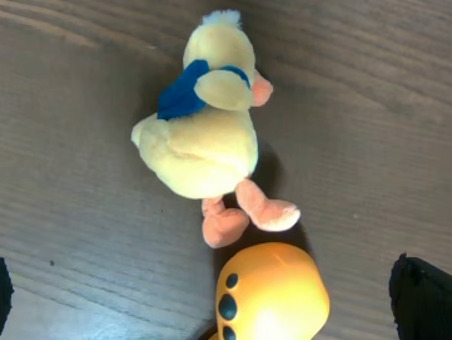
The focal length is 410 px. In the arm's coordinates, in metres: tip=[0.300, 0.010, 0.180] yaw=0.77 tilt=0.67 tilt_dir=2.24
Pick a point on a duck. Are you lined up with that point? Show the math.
Duck: at (199, 128)
Spot straight below the gripper: (171, 242)
Offset right in the picture ~ 0.013 m
Offset up in the picture ~ 0.065 m
Picture right, in the arm's axes = (cos(yaw), sin(yaw)) = (cos(0.77), sin(0.77)) = (0.718, 0.696)
Picture up, in the arm's axes = (-sin(yaw), cos(yaw)) = (-0.696, 0.718)
Move = offset right * picture right + offset up * picture up = 0.013 * (0.718, 0.696) + 0.065 * (-0.696, 0.718) = (-0.036, 0.056) m
New position = tip + move = (0.300, 0.010) + (-0.036, 0.056) = (0.264, 0.066) m
Length of the move = sqrt((-0.036)**2 + 0.056**2) = 0.067 m
Lined up (within 0.02 m)? 0.067 >= 0.02, so no
